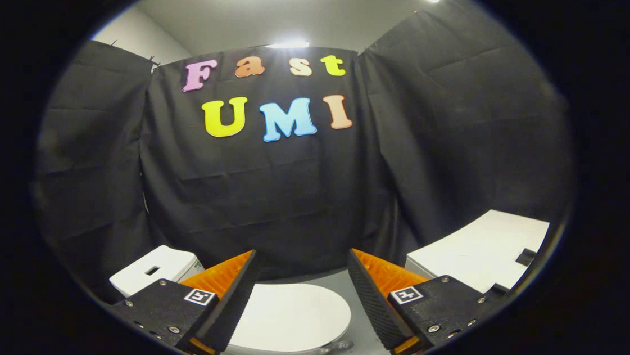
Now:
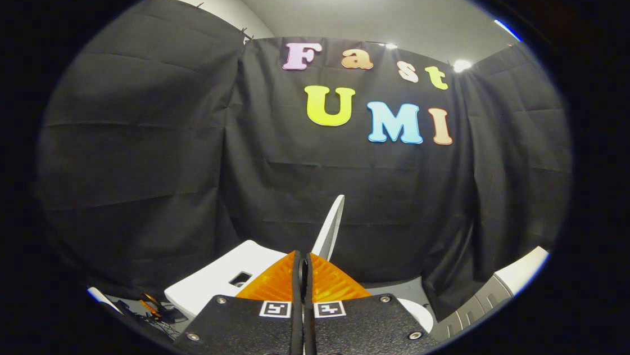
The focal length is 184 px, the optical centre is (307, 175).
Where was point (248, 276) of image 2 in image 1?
[157, 268]
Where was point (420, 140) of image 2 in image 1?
[314, 130]
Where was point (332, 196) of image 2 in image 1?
[242, 199]
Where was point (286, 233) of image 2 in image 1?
[212, 240]
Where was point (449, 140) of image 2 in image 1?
[348, 122]
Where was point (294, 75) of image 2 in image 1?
[193, 95]
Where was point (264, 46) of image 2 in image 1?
[168, 72]
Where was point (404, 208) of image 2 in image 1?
[315, 197]
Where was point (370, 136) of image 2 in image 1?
[265, 137]
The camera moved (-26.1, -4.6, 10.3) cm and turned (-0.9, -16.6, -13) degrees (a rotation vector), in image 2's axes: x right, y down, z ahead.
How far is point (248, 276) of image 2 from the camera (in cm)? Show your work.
Match in image 1: (157, 268)
Lens distortion: too large to triangulate
Depth by eye ≈ 35.5 cm
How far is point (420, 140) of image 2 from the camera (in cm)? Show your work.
Match in image 1: (314, 130)
Lens distortion: too large to triangulate
Depth by eye ≈ 103.1 cm
